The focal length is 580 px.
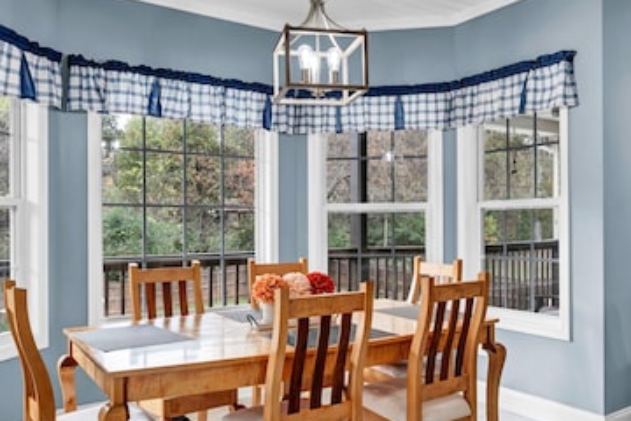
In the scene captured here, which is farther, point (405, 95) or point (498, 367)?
point (405, 95)

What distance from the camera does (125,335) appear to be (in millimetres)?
2531

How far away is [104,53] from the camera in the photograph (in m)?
3.77

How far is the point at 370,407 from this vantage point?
8.38ft

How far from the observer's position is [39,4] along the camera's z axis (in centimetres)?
350

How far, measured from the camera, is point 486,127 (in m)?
4.14

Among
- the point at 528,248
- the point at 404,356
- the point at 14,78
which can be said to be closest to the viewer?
the point at 404,356

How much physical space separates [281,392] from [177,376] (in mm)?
367

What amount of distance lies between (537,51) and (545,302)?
1624 millimetres

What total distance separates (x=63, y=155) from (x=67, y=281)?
758mm

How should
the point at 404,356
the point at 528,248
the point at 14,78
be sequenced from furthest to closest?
the point at 528,248 > the point at 14,78 > the point at 404,356

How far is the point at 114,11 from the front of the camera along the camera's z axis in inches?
150

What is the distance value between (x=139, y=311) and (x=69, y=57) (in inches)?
65.5

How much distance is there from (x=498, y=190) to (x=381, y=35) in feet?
4.85

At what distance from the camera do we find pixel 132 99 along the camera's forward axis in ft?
12.5

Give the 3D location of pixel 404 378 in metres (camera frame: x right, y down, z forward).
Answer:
(0.44, 0.83, 2.85)

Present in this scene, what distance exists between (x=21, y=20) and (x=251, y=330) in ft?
7.22

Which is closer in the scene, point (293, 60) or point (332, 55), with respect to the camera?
point (332, 55)

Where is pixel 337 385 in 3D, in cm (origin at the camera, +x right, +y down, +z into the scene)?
(8, 65, 214)

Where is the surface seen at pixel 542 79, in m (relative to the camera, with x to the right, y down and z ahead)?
(1.41, -0.81, 3.57)

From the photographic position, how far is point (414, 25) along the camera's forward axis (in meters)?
4.38

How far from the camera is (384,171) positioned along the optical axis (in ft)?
14.7
